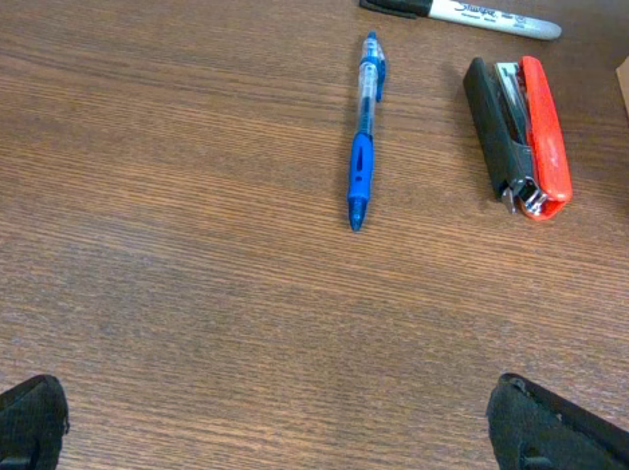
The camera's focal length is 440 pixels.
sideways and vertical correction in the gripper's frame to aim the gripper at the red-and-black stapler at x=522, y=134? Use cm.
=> 12.6 cm right, then 2.3 cm up
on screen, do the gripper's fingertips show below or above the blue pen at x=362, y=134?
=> below
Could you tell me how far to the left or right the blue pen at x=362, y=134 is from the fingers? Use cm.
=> 4.3 cm right
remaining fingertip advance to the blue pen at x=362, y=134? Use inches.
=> 6.4 in
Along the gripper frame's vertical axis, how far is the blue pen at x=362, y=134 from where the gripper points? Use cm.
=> 2.2 cm up
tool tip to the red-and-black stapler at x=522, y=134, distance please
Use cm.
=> 20.3 cm
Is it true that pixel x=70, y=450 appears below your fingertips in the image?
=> yes
